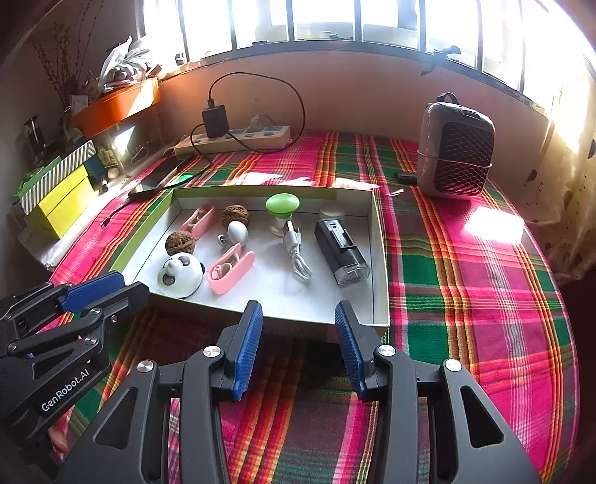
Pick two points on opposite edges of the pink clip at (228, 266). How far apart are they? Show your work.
True span ≈ 2.5 cm
Edge pixels: (220, 258), (240, 278)
Span in the image = √((240 - 220)² + (278 - 258)²) = 28 px
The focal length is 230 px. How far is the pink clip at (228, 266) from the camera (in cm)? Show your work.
Depth = focal length · true span / span in the image = 230 · 2.5 / 28 = 20.5 cm
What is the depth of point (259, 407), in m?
0.12
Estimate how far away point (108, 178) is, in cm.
43.3
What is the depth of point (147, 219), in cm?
21.7
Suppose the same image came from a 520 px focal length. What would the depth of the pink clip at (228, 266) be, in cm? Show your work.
Depth = focal length · true span / span in the image = 520 · 2.5 / 28 = 46.4 cm
